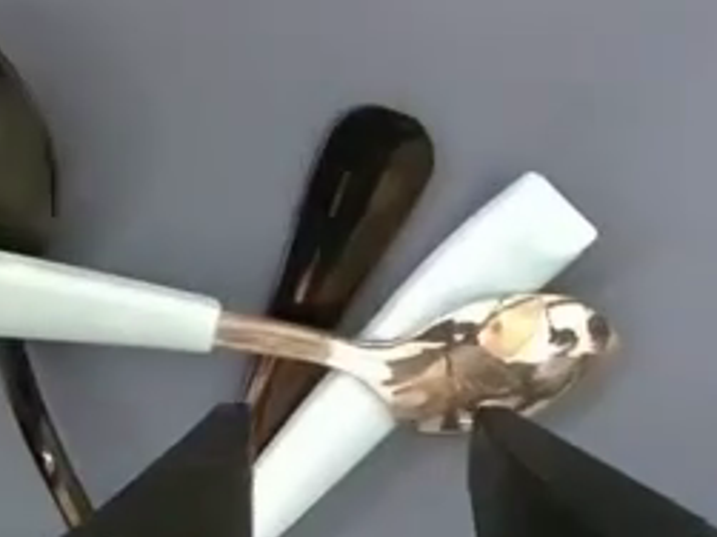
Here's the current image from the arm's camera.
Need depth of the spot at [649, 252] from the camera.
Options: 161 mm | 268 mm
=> 161 mm
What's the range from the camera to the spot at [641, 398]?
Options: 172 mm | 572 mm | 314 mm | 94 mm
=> 172 mm
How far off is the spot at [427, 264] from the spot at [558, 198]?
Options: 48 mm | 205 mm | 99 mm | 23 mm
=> 23 mm
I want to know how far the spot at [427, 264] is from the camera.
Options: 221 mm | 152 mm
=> 152 mm
